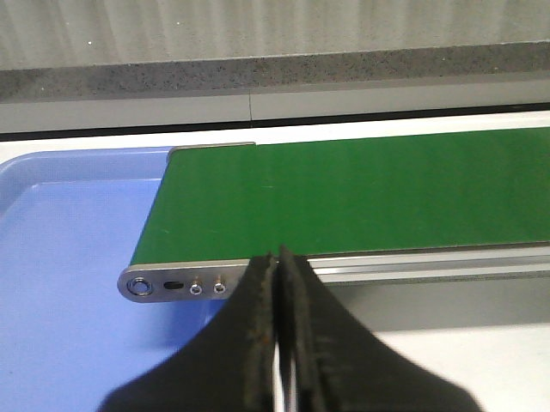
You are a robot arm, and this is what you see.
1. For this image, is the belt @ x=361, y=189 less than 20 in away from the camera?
Yes.
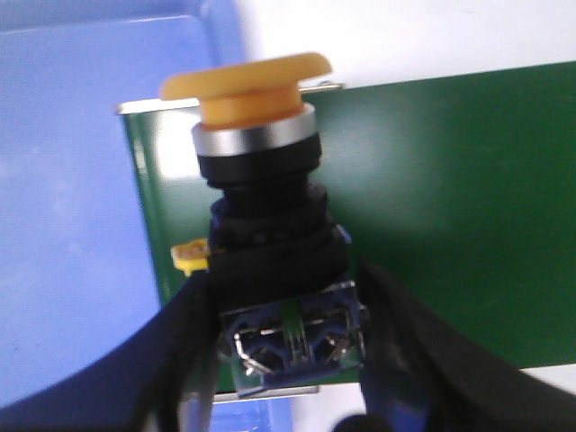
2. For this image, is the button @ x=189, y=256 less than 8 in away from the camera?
Yes.
